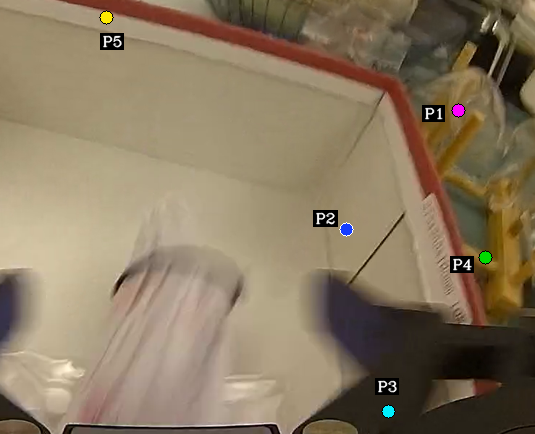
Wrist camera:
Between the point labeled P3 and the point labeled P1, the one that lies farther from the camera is the point labeled P1.
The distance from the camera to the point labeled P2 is 11.8 inches.
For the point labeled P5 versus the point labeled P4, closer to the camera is the point labeled P5.
